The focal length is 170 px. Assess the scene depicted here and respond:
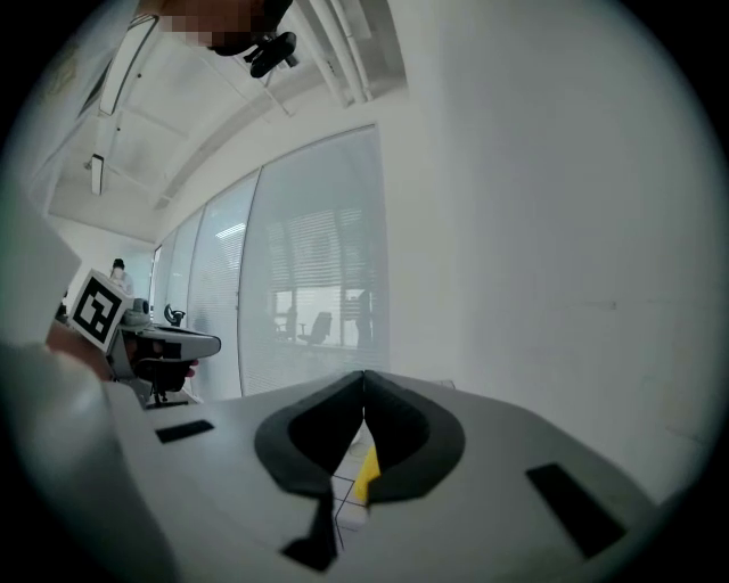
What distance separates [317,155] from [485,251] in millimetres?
1235

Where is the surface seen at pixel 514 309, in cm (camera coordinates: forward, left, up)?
(59.3, -64.0, -9.2)

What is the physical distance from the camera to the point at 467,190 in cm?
70.6

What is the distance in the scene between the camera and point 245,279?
1066 mm

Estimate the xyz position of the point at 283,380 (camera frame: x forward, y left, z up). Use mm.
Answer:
(901, 494, -563)

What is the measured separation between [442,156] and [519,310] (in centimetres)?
87.5

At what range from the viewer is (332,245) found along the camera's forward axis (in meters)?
0.898

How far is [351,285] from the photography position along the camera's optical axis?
844 mm

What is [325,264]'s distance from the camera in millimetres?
897

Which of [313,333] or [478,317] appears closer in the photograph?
[478,317]

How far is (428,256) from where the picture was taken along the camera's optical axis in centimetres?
73.6

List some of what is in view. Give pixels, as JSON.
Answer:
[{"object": "corn cob", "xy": [365, 475]}]

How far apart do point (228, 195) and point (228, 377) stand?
5.473 feet

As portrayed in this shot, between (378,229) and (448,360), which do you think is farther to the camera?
(378,229)

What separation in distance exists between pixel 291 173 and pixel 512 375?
69.90 inches

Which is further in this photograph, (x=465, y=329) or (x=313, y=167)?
(x=313, y=167)

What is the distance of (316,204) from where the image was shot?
963 millimetres

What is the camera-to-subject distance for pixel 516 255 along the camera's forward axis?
0.611 metres
